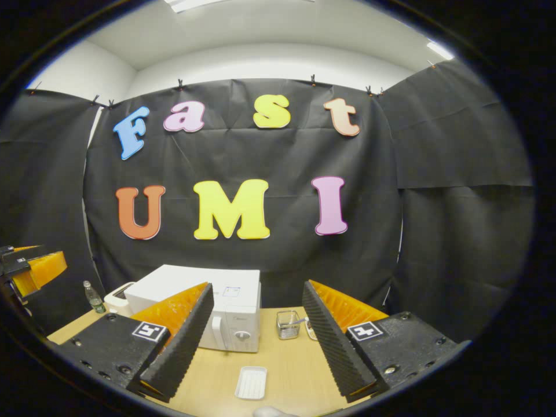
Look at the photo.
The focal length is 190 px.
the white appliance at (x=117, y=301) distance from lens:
35.9 cm
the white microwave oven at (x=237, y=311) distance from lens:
38.8 cm
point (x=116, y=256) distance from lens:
74.5 cm
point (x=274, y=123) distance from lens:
87.5 cm
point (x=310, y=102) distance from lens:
89.0 cm
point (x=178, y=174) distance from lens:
80.4 cm
